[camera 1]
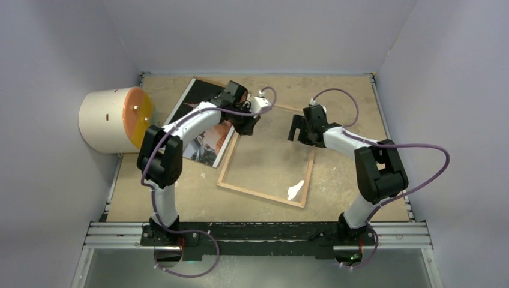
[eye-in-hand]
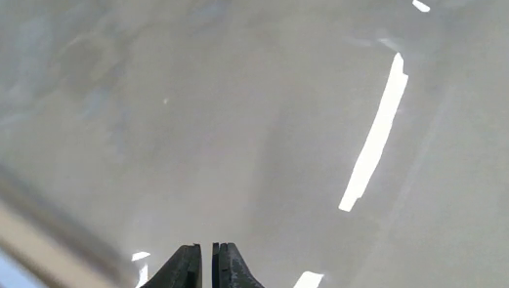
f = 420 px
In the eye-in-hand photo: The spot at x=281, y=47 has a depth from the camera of twenty-three centimetres.
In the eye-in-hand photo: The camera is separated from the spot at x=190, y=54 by twenty-two centimetres.
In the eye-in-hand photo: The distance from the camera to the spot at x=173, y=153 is twenty-two centimetres.
